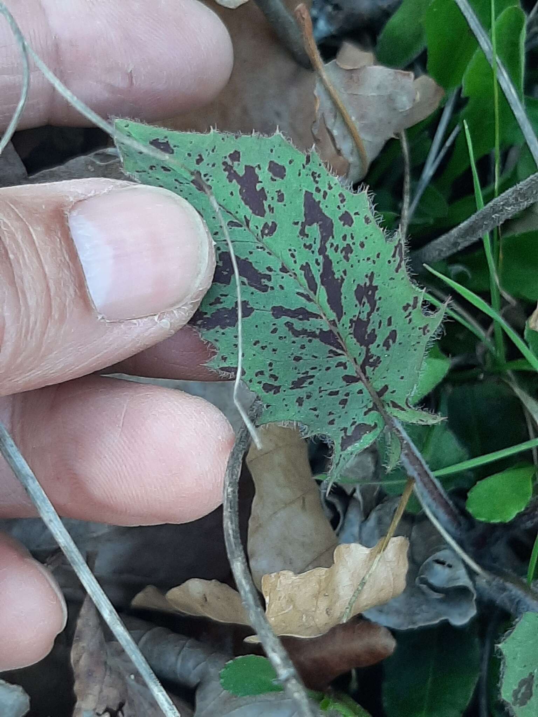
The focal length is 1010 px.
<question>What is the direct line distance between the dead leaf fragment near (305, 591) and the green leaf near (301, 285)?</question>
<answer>About 4.1 cm</answer>
